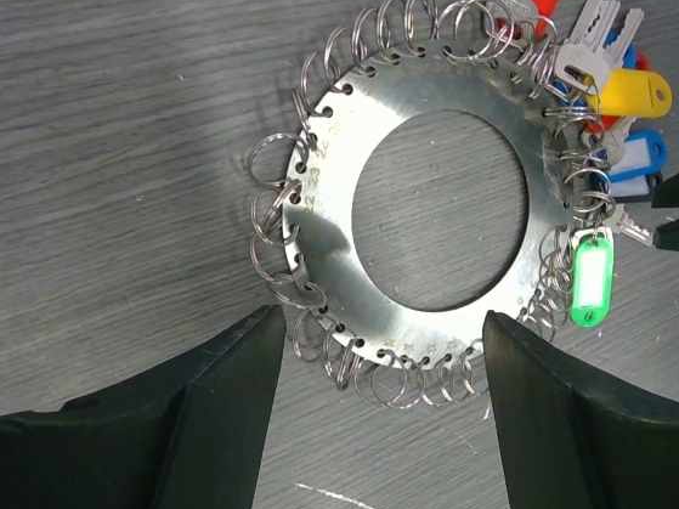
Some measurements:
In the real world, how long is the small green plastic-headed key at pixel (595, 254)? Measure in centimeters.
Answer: 5.1 cm
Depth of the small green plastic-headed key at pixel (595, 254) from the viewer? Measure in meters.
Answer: 0.239 m
